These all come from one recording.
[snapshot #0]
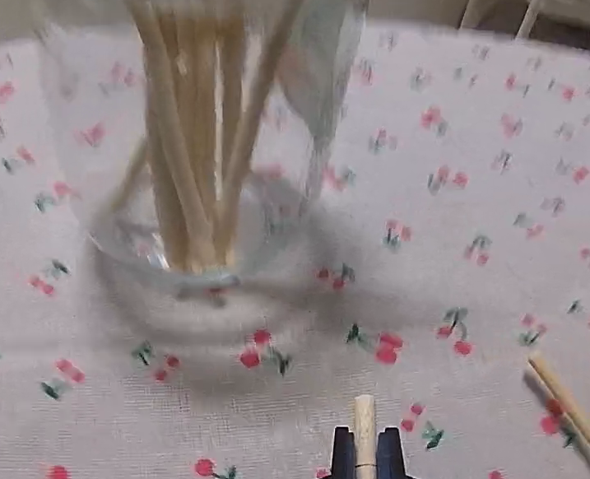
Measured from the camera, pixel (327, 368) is 15.4 cm away.
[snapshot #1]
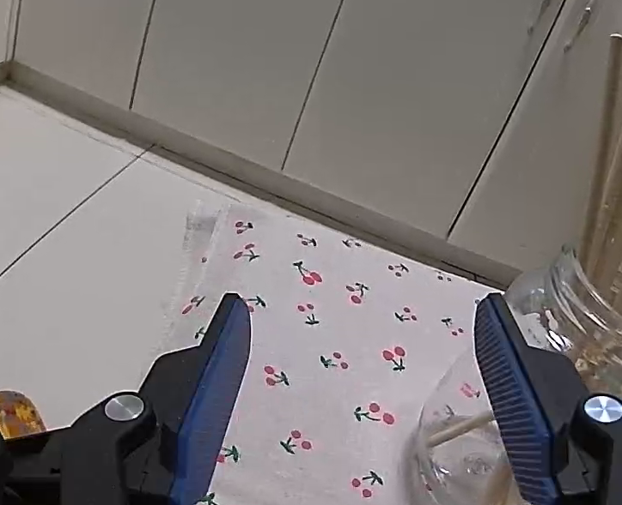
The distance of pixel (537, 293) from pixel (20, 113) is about 123.9 cm.
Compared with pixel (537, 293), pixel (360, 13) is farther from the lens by 71.4 cm.
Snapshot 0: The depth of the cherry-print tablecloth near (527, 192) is 21.8 cm.
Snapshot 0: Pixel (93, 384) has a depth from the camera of 14.2 cm.
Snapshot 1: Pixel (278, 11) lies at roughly 90.9 cm from the camera.
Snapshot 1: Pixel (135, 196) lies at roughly 101.3 cm from the camera.
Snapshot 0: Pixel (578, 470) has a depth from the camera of 13.7 cm.
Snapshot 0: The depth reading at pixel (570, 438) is 14.5 cm.
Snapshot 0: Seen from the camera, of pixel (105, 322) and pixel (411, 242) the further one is pixel (411, 242).
